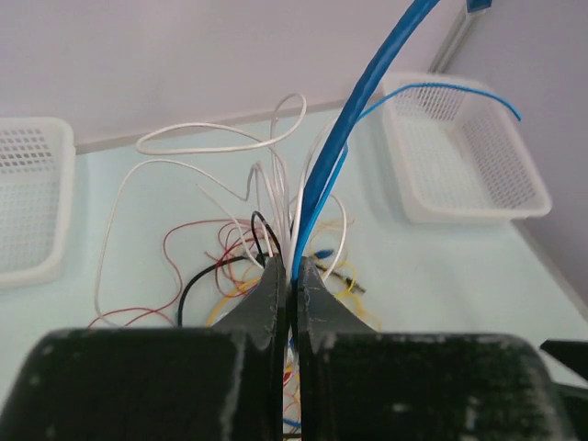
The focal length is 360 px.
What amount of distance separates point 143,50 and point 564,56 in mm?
717

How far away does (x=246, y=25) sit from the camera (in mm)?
586

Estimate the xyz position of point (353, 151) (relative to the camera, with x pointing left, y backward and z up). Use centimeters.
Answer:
(-11.7, -75.0, 15.1)

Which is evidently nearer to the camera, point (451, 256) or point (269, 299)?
point (269, 299)

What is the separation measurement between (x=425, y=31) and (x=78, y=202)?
2.504 ft

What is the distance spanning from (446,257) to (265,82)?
18.89 inches

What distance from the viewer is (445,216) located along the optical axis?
0.603m

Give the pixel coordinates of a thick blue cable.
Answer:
[358,102]

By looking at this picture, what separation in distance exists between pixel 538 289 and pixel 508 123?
1.089 ft

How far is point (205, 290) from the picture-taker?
0.548 m

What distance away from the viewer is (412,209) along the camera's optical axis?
24.68 inches

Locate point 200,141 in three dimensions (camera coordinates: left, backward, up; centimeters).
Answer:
(18.7, -69.5, 16.0)

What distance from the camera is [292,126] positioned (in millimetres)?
752

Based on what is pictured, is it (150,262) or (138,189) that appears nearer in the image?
(150,262)

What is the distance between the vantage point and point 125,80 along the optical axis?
58.3 centimetres

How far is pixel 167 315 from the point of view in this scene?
52.2 centimetres

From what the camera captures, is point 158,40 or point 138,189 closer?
point 158,40

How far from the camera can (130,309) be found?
51.6 centimetres
